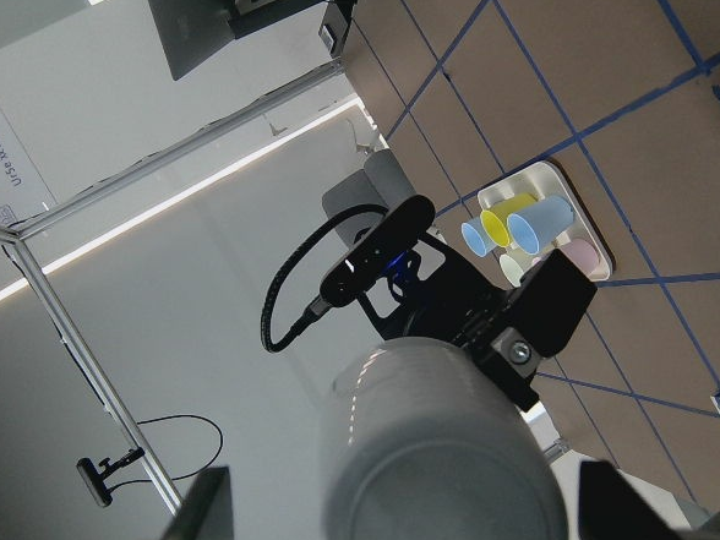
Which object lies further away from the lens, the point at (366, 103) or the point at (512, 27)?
The point at (366, 103)
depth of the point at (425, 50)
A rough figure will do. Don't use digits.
One hundred seven centimetres
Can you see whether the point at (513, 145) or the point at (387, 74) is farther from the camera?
The point at (387, 74)
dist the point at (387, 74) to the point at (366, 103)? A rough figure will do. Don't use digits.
Twenty-two centimetres
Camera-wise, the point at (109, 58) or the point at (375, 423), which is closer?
The point at (375, 423)
